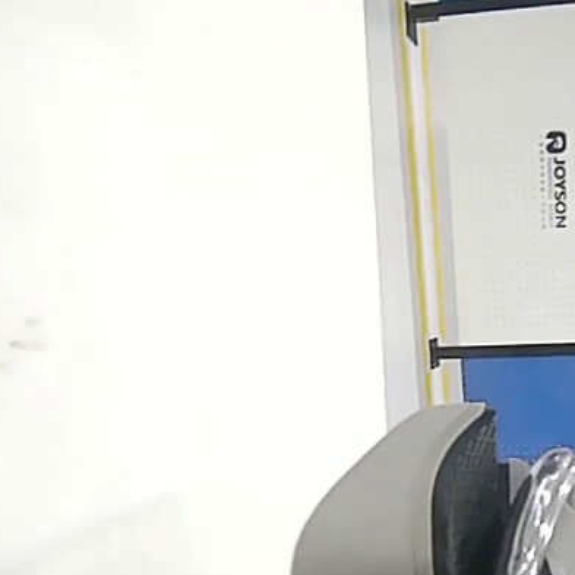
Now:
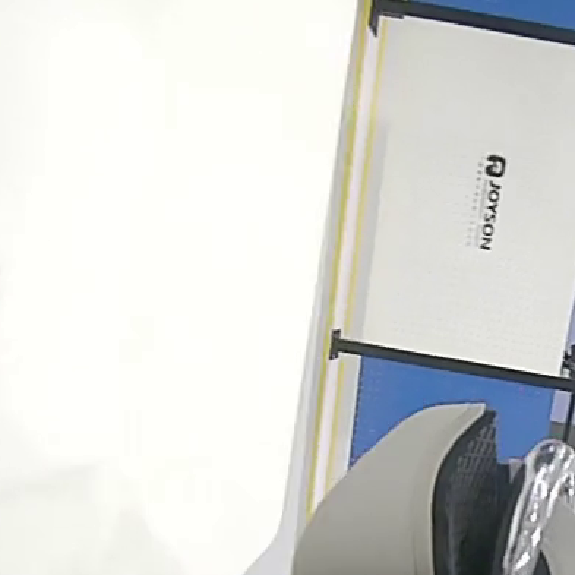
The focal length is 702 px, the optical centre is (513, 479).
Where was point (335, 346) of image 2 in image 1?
[434, 354]
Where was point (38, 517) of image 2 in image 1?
[131, 547]
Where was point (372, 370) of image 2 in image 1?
[473, 371]
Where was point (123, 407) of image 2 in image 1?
[196, 434]
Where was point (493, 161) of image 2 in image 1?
[553, 138]
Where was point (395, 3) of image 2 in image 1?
[429, 7]
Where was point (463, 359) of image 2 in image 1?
[559, 341]
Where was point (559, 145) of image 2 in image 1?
out of view
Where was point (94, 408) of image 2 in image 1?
[166, 439]
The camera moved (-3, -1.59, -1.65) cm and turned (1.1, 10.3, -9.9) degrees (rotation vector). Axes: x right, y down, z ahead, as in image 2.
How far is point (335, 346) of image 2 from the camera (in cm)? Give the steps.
In image 1: (434, 354)
Lens distortion: small
With the camera's turn undone = (434, 354) rotated by (-1.1, -10.3, 9.9) degrees = (326, 341)
Disparity in x = 326 - 335 = -9 px, too small to triangulate
Depth by eye ≈ 323.2 cm
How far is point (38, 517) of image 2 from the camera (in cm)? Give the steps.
In image 1: (131, 547)
Lens distortion: too large to triangulate
Depth by eye ≈ 32.4 cm
